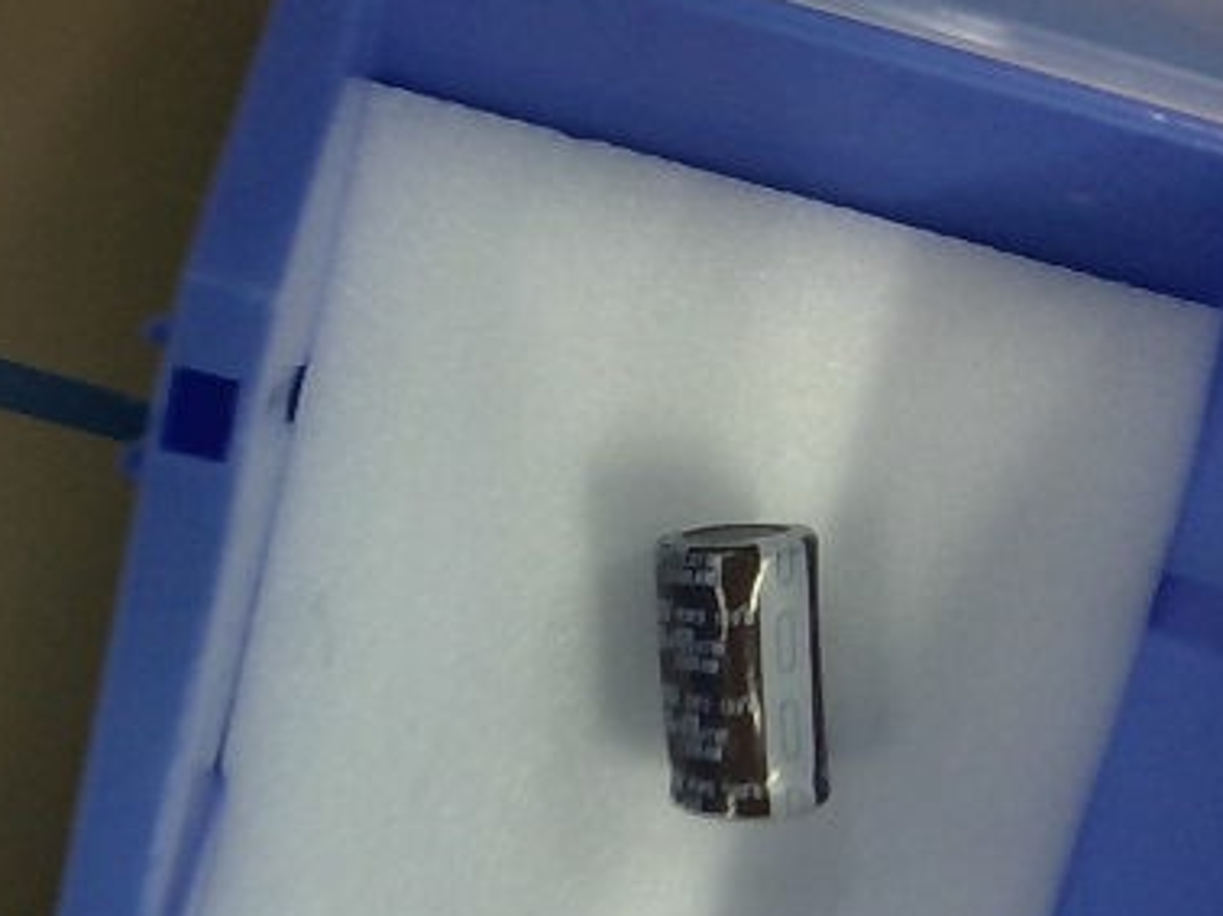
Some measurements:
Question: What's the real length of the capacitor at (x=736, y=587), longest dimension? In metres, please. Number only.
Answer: 0.056

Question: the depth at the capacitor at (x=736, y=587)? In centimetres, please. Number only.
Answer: 27.9

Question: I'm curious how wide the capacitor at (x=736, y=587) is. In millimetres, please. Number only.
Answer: 30

